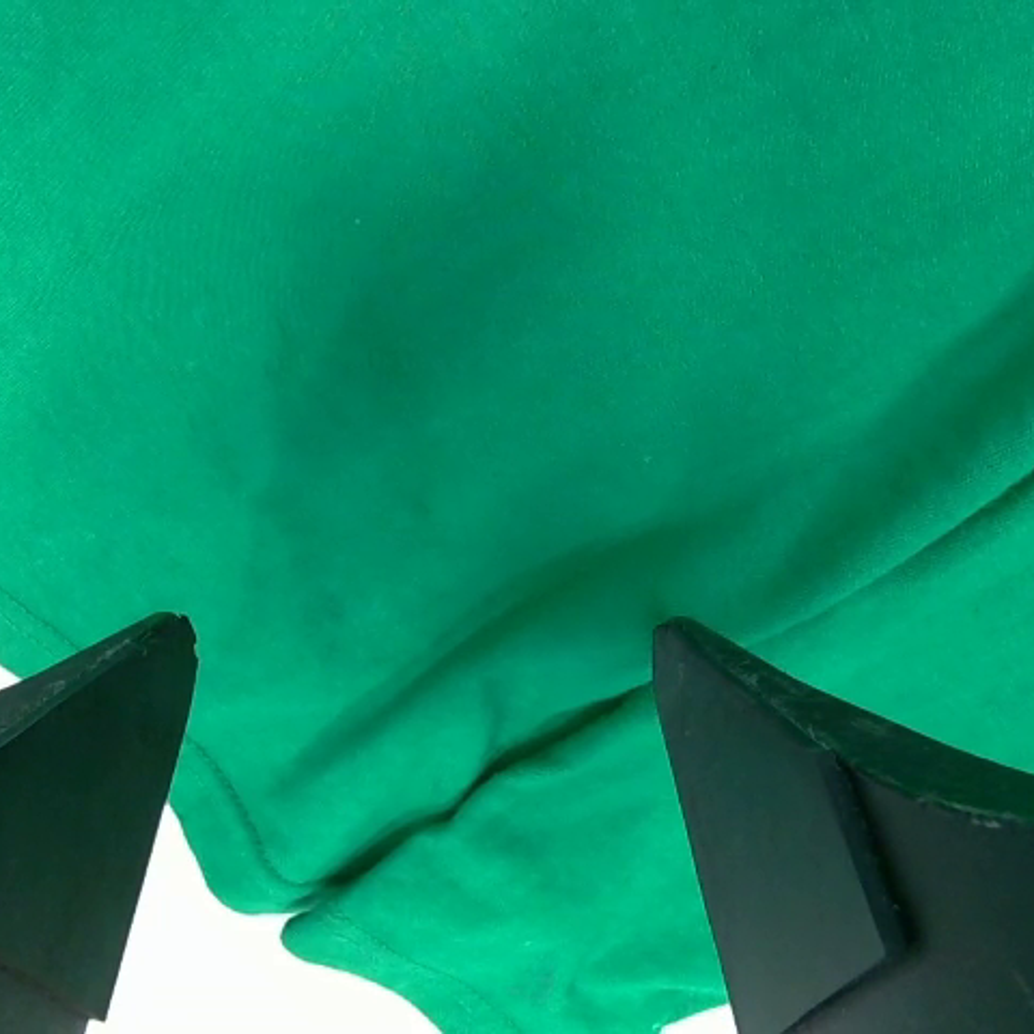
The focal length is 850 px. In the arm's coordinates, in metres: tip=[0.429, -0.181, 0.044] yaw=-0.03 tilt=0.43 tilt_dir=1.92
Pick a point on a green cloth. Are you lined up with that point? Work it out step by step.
Green cloth: at (429, 345)
Spot straight below the gripper: (447, 543)
Gap right in the picture ≈ -0.002 m
Gap up in the picture ≈ 0.042 m
Picture right, in the arm's axes = (cos(yaw), sin(yaw)) = (cos(-0.03), sin(-0.03)) = (1.000, -0.030)
Picture up, in the arm's axes = (-sin(yaw), cos(yaw)) = (0.030, 1.000)
Move = gap right · picture right + gap up · picture up = -0.002 · (1.000, -0.030) + 0.042 · (0.030, 1.000) = (-0.001, 0.042) m
New position = tip + move = (0.429, -0.181) + (-0.001, 0.042) = (0.428, -0.139) m
Length of the move = √((-0.001)² + 0.042²) = 0.042 m
Lined up (within 0.02 m)? 0.042 ≥ 0.02, so no
